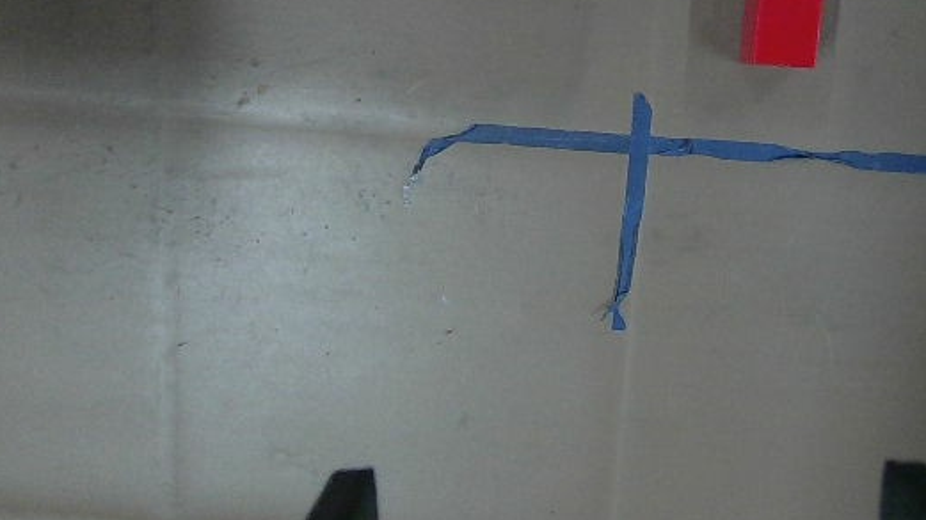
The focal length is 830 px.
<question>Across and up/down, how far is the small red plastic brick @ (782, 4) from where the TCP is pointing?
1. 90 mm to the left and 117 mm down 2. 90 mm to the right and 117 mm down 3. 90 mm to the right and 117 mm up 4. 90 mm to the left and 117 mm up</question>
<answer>3</answer>
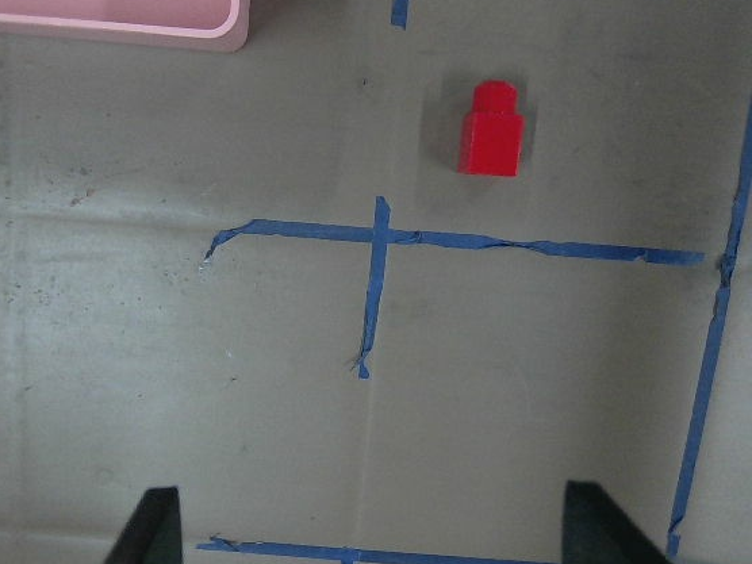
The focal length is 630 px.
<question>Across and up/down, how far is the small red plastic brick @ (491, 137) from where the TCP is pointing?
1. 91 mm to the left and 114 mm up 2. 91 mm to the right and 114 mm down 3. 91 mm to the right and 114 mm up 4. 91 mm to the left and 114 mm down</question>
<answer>3</answer>
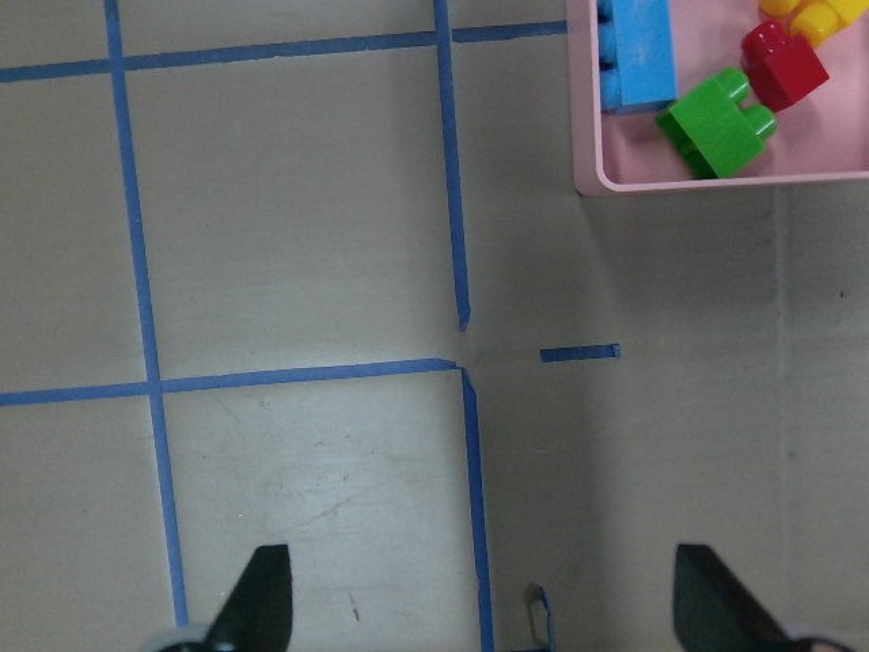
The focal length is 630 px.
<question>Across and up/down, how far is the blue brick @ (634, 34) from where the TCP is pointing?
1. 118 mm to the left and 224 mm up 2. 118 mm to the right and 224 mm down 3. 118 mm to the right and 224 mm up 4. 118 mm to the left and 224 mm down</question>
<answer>3</answer>
